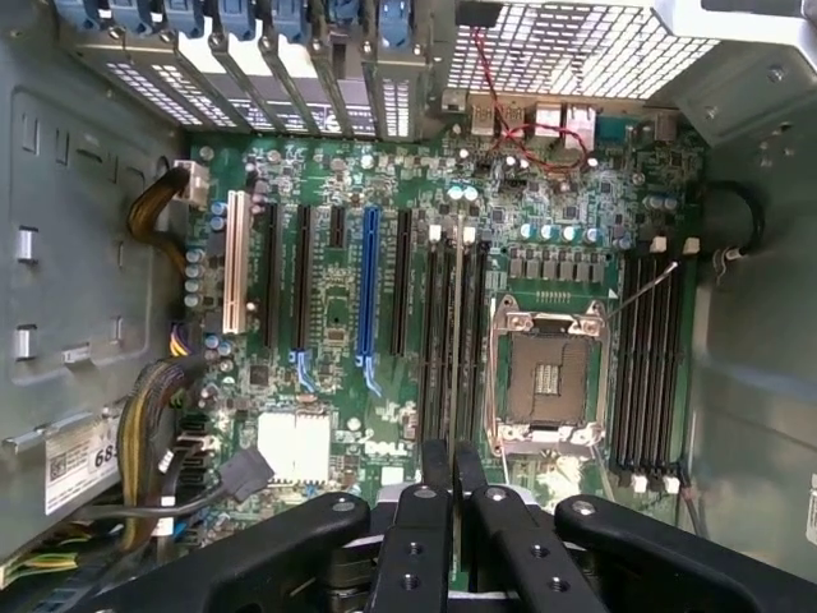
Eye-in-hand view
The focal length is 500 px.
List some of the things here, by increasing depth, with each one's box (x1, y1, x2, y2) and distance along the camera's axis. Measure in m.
1. yellow black cable bundle: [128, 167, 190, 273], 0.242 m
2. red wire: [471, 28, 588, 172], 0.272 m
3. black memory slot: [292, 206, 313, 351], 0.300 m
4. black memory slot: [328, 206, 346, 249], 0.301 m
5. black memory slot: [260, 204, 282, 349], 0.301 m
6. blue expansion slot: [356, 206, 382, 397], 0.304 m
7. black memory slot: [391, 209, 412, 356], 0.308 m
8. green motherboard: [186, 116, 706, 543], 0.312 m
9. black memory slot: [431, 243, 456, 438], 0.313 m
10. black memory slot: [659, 263, 688, 469], 0.313 m
11. black memory slot: [454, 245, 475, 441], 0.314 m
12. black memory slot: [417, 245, 438, 442], 0.315 m
13. black memory slot: [614, 257, 641, 470], 0.318 m

